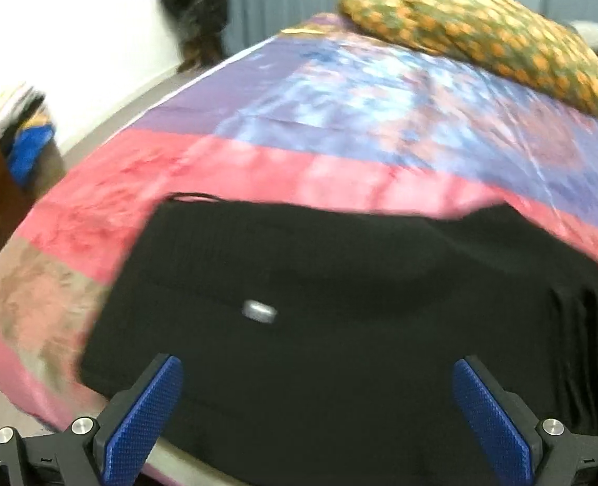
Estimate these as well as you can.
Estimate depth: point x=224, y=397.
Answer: I'd say 0.160 metres.
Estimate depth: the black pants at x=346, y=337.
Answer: I'd say 0.183 metres.
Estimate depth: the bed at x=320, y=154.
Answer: I'd say 0.367 metres.
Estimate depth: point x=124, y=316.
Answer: I'd say 0.173 metres.
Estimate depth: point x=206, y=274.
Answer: I'd say 0.192 metres.
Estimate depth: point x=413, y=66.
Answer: I'd say 0.669 metres.
